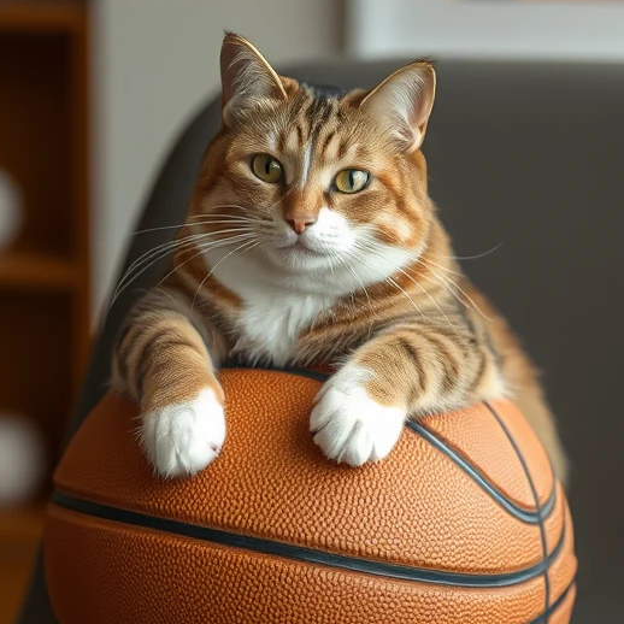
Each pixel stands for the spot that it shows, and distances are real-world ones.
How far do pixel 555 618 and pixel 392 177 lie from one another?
1.06 ft

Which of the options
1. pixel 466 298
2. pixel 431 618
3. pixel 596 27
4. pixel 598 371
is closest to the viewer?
pixel 431 618

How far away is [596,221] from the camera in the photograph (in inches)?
54.9

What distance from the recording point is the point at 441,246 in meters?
1.07

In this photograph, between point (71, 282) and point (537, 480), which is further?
point (71, 282)

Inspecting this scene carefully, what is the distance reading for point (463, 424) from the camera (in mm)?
963

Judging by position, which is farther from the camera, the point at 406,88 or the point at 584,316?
the point at 584,316

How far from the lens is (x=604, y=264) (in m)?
1.39

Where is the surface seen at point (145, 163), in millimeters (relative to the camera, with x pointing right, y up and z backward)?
(-250, 223, -2202)

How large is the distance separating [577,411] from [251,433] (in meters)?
0.56

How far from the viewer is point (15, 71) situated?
2.51 metres

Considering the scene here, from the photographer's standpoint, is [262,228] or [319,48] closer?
[262,228]

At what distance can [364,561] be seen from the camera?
35.0 inches

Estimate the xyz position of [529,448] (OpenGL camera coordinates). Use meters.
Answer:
(0.15, -0.10, -1.01)

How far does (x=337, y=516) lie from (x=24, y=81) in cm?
177

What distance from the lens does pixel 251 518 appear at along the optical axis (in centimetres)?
89

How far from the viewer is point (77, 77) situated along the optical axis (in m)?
2.18

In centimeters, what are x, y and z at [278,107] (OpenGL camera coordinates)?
(-2, 14, -101)

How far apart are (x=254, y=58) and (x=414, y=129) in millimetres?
121

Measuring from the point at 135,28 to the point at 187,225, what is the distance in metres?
1.24

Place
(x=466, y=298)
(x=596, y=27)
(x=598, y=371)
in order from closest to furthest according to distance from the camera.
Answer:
(x=466, y=298) → (x=598, y=371) → (x=596, y=27)

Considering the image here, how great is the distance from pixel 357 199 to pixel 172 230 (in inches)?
15.5

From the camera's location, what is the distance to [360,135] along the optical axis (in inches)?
38.9
